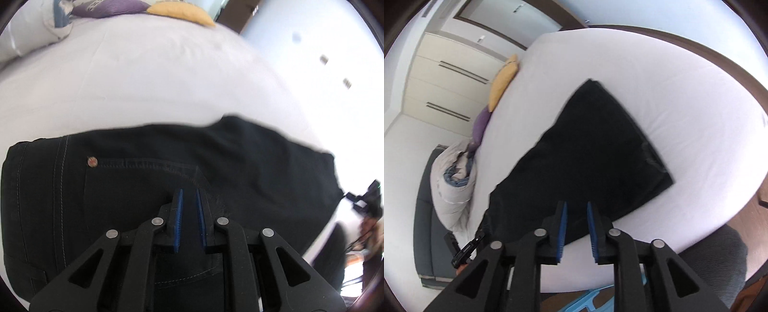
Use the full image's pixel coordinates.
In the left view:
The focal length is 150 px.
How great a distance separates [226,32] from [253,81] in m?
0.720

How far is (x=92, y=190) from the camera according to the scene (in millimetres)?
127

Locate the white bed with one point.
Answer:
(143, 79)

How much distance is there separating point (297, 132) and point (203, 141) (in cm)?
36.9

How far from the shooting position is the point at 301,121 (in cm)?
42.1

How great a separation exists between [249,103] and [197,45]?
31.1 centimetres

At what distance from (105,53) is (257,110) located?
1.368ft

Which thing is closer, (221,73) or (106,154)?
(106,154)

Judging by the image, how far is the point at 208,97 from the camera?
0.952 ft

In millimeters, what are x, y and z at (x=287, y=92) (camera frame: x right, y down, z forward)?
(434, -277, 501)

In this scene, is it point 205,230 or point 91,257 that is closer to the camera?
point 91,257

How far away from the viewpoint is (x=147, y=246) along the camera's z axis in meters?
0.057

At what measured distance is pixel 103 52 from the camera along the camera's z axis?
0.263 metres

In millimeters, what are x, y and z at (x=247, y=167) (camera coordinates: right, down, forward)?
(84, 17, 200)

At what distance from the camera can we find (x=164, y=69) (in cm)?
29.3

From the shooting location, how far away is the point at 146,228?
69 millimetres

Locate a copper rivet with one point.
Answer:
(92, 161)

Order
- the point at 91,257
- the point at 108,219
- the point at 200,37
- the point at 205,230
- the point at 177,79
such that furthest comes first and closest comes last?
the point at 200,37, the point at 177,79, the point at 108,219, the point at 205,230, the point at 91,257

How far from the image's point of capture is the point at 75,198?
0.116m

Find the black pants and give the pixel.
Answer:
(167, 173)
